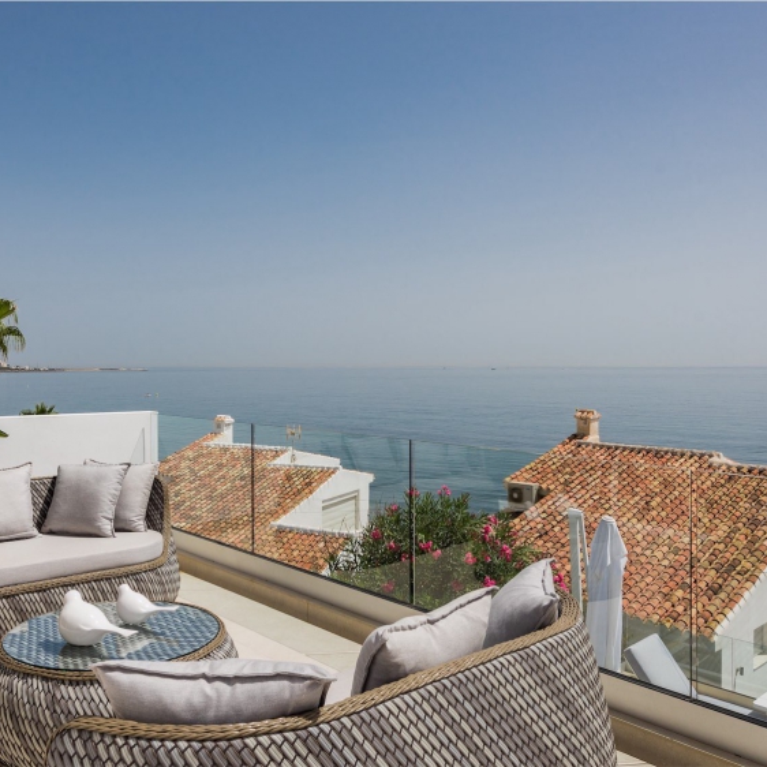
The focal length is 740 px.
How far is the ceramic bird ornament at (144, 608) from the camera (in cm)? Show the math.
Opposite edges: (119, 585), (174, 610)
Physical size ≈ 24.2 cm
Size in the image = √((174 - 119)² + (610 - 585)²) = 60 px
Distance = focal length × physical size / size in the image = 740 × 24.2 / 60 = 298.5 cm
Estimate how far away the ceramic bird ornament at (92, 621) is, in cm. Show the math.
Opposite edges: (66, 592), (131, 636)
Physical size ≈ 28.9 cm
Size in the image = √((131 - 66)² + (636 - 592)²) = 78 px
Distance = focal length × physical size / size in the image = 740 × 28.9 / 78 = 274.2 cm
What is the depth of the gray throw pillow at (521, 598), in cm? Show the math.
Opposite edges: (550, 559), (485, 648)
Physical size ≈ 27.4 cm
Size in the image = √((550 - 485)² + (648 - 559)²) = 110 px
Distance = focal length × physical size / size in the image = 740 × 27.4 / 110 = 184.3 cm
